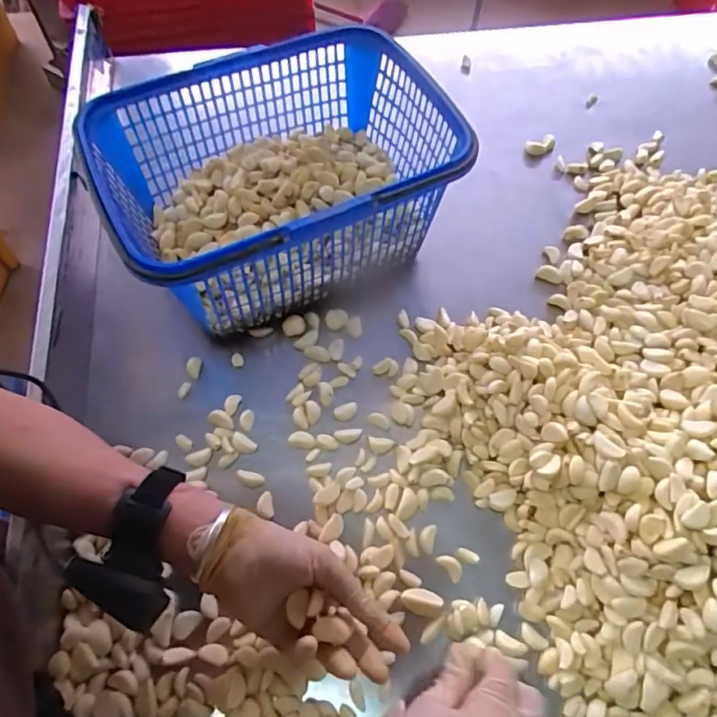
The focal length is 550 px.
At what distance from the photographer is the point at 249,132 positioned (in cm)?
62.5

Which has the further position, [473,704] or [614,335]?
[614,335]

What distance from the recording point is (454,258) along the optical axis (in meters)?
0.662

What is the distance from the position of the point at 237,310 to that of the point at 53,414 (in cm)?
19.1

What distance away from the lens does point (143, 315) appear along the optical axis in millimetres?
596

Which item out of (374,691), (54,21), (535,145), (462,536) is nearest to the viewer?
(374,691)

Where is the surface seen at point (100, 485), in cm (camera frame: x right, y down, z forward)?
(-17.8, 8.8, 37.8)

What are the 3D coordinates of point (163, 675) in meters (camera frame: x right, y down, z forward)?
(-0.155, 0.253, 0.436)

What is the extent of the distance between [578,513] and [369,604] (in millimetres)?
197

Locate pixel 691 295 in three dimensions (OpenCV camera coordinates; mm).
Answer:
(339, -64, 557)

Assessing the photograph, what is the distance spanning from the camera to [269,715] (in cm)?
42.1

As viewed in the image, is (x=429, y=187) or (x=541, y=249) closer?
(x=429, y=187)

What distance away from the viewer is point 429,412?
1.756 ft

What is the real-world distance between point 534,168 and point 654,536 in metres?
0.489

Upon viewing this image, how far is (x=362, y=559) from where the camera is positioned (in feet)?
1.568

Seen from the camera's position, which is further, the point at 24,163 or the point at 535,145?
the point at 24,163

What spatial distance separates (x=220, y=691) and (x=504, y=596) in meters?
0.244

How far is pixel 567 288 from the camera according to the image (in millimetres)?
616

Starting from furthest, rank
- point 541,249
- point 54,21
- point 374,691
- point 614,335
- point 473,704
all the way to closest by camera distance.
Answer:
point 54,21 → point 541,249 → point 614,335 → point 374,691 → point 473,704

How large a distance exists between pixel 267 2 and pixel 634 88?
1192 mm

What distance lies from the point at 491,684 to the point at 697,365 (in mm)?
346

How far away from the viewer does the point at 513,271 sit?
0.647 metres

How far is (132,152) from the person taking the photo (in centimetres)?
56.5
